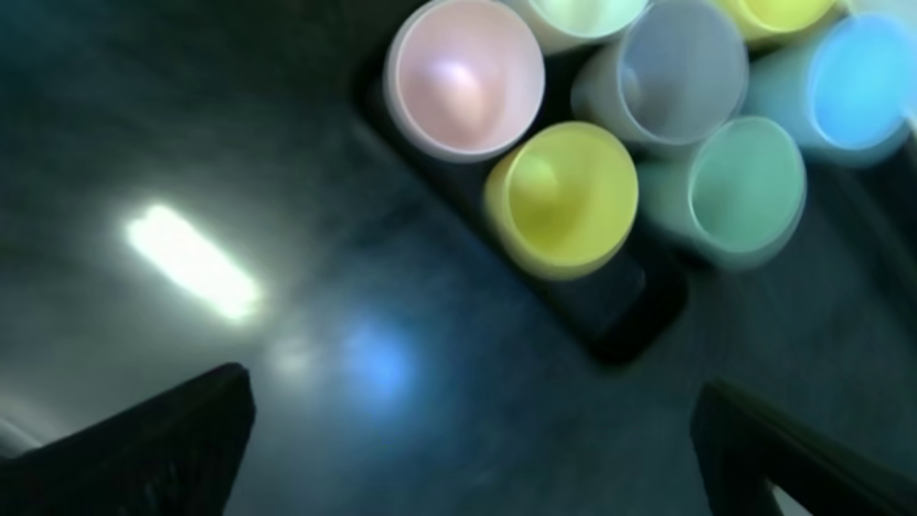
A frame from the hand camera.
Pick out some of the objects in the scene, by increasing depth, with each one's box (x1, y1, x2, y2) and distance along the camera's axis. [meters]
gray cup: [572, 0, 748, 153]; 0.270 m
pink cup: [384, 0, 544, 162]; 0.271 m
blue cup: [744, 13, 917, 161]; 0.279 m
yellow cup: [484, 122, 638, 280]; 0.279 m
green cup: [638, 118, 807, 269]; 0.291 m
black tray: [355, 46, 688, 366]; 0.359 m

